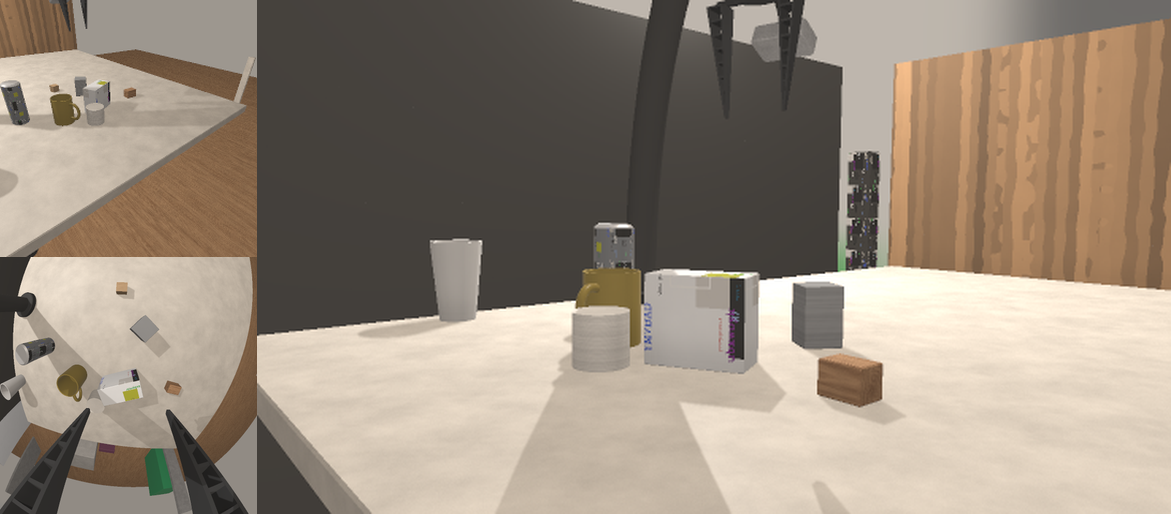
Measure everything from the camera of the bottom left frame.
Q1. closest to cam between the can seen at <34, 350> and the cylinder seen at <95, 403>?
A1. the can

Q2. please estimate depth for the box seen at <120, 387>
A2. ~27.9 cm

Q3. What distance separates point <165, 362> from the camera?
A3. ~35.1 cm

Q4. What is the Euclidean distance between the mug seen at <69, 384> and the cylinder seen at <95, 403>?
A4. ~10.1 cm

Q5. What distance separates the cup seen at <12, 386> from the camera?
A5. ~27.2 cm

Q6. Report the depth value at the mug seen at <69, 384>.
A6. ~33.9 cm

